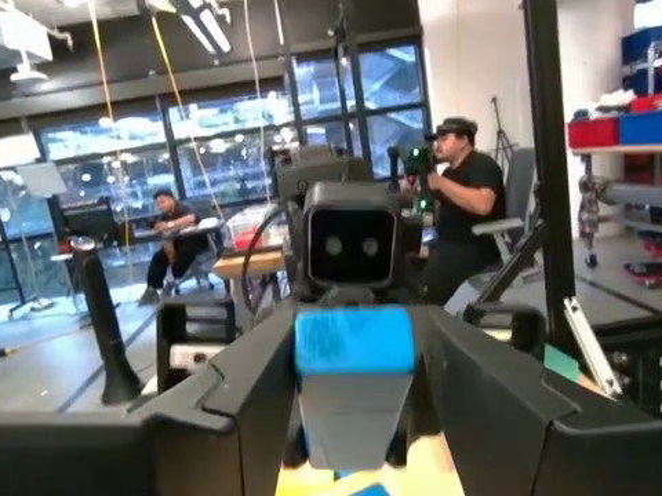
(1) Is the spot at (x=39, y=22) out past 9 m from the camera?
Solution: nope
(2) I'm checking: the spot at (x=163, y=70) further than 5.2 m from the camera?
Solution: nope
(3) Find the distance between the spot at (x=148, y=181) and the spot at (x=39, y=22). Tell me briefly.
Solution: approx 1.61 m
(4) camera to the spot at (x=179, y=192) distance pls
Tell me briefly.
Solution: The spot at (x=179, y=192) sits about 4.29 m away.
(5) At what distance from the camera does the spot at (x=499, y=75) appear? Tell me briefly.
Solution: Its depth is about 4.07 m.
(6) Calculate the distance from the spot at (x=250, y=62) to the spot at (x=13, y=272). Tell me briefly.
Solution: About 3.25 m apart.
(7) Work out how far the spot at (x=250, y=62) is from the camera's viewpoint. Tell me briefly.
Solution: About 4.08 m.
